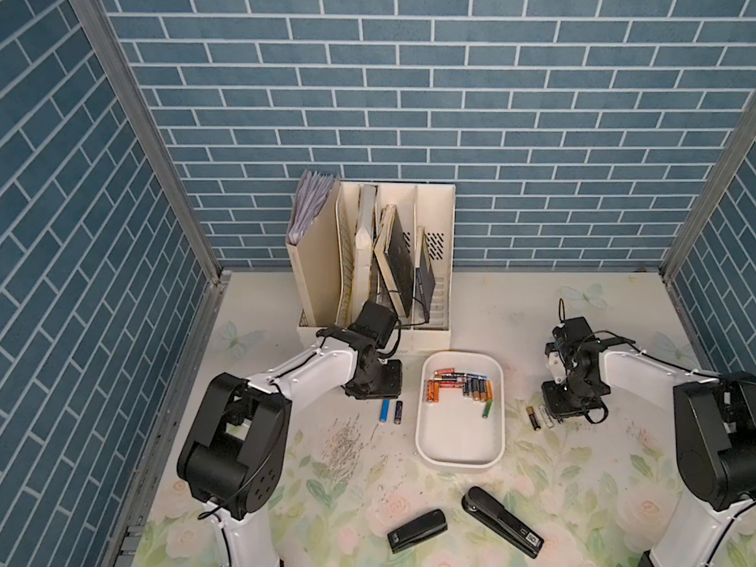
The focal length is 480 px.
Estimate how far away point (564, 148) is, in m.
1.009
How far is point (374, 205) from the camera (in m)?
0.981
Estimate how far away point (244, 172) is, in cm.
105.2
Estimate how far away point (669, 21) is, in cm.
82.5
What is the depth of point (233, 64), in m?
0.877
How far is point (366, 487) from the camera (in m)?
0.880
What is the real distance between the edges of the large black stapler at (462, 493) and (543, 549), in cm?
15.8
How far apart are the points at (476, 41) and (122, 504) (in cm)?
107.0
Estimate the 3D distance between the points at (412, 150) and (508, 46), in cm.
27.0
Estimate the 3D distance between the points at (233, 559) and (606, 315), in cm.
93.0
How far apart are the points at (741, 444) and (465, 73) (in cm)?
74.3
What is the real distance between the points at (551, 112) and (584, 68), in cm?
9.6
